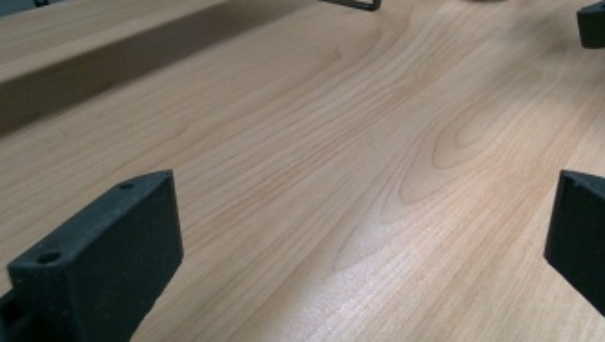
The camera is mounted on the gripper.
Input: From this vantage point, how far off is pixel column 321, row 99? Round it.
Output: 0.14 meters
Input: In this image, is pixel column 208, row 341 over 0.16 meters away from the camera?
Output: no
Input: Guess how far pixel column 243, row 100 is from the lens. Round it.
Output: 0.15 meters
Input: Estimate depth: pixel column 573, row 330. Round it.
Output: 0.07 meters
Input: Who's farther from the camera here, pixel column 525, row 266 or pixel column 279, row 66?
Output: pixel column 279, row 66
